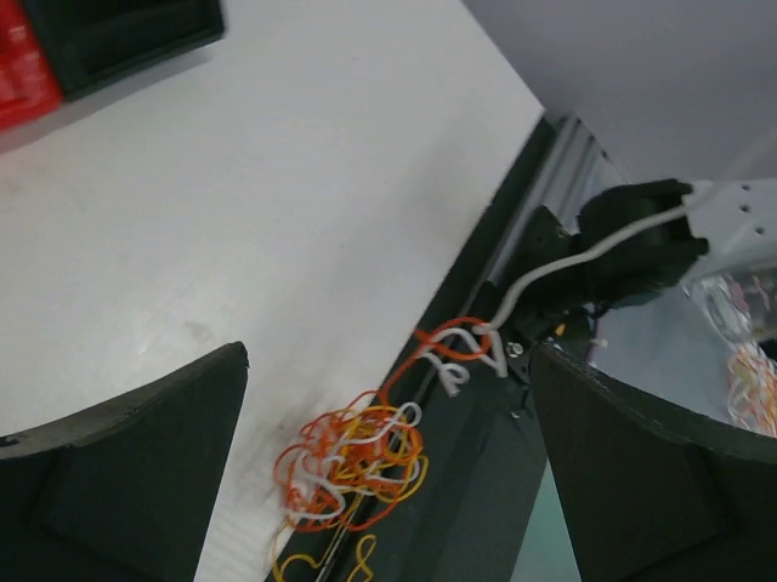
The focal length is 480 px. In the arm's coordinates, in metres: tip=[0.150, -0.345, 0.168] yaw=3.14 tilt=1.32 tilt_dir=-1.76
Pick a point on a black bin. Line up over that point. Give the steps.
Black bin: at (98, 43)
Where the gripper would land: (228, 412)
Error right in the picture ≈ -0.103 m
Error up in the picture ≈ 0.174 m
Picture right, in the arm's axes = (cos(yaw), sin(yaw)) = (cos(3.14), sin(3.14)) = (-1.000, 0.002)
Picture up, in the arm's axes = (-sin(yaw), cos(yaw)) = (-0.002, -1.000)
Move = error right * picture right + error up * picture up = -0.103 * (-1.000, 0.002) + 0.174 * (-0.002, -1.000) = (0.103, -0.174) m
New position = tip + move = (0.150, -0.345) + (0.103, -0.174) = (0.253, -0.519) m
Length of the move = sqrt(0.103^2 + (-0.174)^2) = 0.202 m
Already lined up (within 0.02 m)? 0.202 >= 0.02, so no
